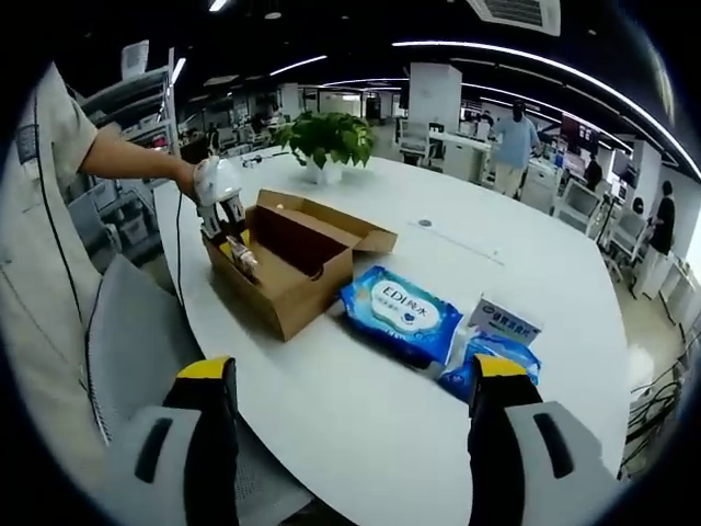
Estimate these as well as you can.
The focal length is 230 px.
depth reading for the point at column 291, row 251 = 18.7 inches
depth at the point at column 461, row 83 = 157.5 inches
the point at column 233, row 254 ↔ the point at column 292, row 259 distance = 5.0 inches
